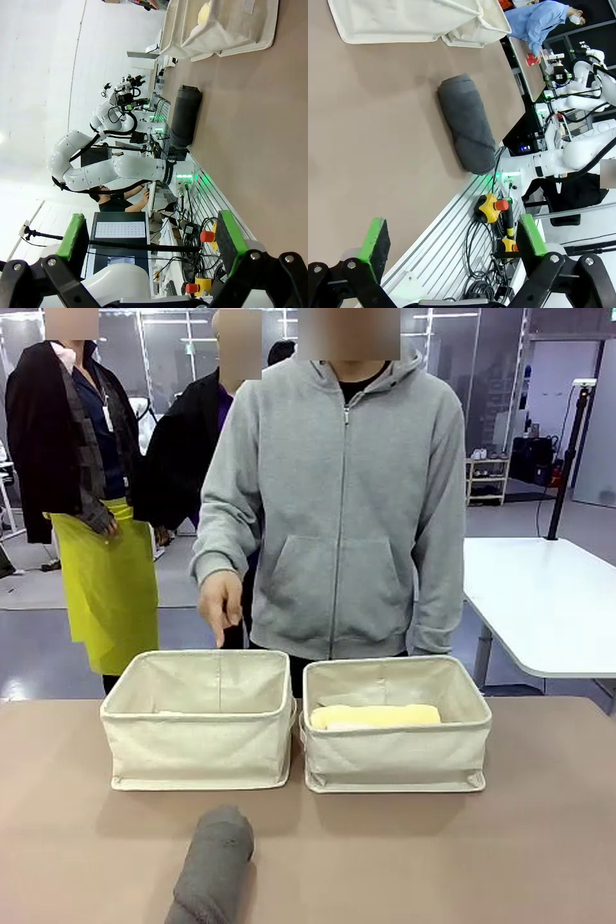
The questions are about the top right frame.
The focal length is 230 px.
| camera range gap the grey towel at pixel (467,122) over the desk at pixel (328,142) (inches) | 7.6 |
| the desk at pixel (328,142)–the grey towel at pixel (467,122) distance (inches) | 10.4 |
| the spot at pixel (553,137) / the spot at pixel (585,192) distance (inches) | 26.0 |
